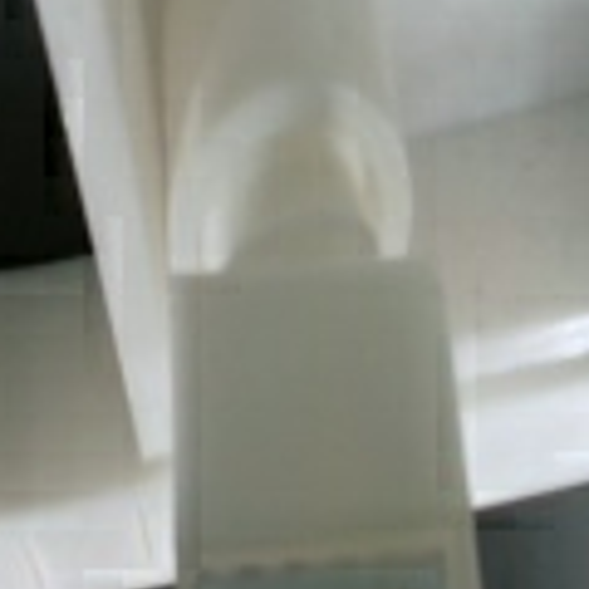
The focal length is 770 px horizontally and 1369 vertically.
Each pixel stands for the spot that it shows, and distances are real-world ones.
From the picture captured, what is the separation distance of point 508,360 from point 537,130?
0.087 ft

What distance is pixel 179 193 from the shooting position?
3.81 inches

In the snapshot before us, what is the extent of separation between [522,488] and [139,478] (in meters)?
0.068

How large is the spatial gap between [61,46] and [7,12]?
3.8cm

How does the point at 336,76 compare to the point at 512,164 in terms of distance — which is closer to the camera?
the point at 336,76

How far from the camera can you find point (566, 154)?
0.443 ft

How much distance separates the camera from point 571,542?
0.225m

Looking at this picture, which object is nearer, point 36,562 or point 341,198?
point 341,198

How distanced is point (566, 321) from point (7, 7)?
0.294 feet

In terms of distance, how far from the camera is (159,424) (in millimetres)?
120

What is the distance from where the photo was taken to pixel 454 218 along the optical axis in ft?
0.430

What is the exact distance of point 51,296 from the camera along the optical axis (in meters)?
0.139

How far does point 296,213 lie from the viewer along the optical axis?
3.25 inches

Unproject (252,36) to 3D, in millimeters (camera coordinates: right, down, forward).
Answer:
(-5, -18, 97)

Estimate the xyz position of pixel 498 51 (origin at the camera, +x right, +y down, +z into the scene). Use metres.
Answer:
(0.034, -0.023, 0.131)

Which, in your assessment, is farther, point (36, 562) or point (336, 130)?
point (36, 562)

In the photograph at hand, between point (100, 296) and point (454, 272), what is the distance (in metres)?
0.062

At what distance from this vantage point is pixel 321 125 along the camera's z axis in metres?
0.085

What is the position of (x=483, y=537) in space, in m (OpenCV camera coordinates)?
(0.053, 0.038, 0.216)

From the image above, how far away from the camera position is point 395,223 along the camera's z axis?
88 mm

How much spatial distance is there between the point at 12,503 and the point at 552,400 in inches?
3.54
